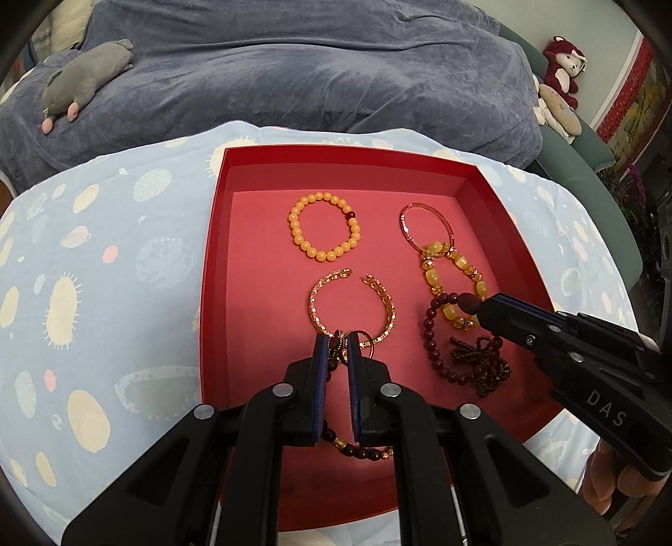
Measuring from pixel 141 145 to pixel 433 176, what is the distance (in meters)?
0.73

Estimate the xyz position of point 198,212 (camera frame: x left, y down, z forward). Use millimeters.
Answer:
(117, -51, 194)

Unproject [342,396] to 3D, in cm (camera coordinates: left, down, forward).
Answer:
(-0.4, 7.5, 14.5)

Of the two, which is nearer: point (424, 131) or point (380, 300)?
point (380, 300)

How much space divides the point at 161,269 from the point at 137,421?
0.370 ft

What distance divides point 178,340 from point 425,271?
0.629 ft

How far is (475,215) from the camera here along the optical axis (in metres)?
0.23

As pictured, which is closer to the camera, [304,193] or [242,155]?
[242,155]

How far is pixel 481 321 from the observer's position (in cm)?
13.2

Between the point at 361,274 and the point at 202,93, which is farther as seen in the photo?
the point at 202,93

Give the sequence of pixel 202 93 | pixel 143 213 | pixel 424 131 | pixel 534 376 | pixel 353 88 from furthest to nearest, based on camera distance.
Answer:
pixel 424 131, pixel 353 88, pixel 202 93, pixel 143 213, pixel 534 376

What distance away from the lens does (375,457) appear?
0.12 m

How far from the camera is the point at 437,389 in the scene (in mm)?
157

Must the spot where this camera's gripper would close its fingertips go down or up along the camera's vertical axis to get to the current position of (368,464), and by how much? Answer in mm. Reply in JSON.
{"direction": "down", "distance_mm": 81}

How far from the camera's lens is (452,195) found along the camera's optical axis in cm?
25.9

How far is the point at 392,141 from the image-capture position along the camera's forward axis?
30.0 cm

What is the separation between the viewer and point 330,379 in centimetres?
15.0

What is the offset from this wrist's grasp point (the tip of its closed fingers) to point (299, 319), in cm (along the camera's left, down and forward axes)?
(2.4, -0.5, 3.5)

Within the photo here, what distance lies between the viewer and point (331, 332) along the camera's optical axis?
0.17 metres

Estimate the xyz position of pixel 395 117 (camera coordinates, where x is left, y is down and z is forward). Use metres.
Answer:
(-0.172, -0.458, 0.649)

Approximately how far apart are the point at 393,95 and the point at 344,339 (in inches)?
28.46

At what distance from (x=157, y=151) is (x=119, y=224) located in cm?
11.3

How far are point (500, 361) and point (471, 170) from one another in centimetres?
18.7

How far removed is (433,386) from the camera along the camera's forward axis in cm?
15.7

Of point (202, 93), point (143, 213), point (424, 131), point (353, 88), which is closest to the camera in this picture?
point (143, 213)

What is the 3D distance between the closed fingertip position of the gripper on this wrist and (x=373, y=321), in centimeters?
5.1

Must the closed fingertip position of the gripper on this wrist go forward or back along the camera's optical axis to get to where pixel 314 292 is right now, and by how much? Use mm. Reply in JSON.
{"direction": "forward", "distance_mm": 42}
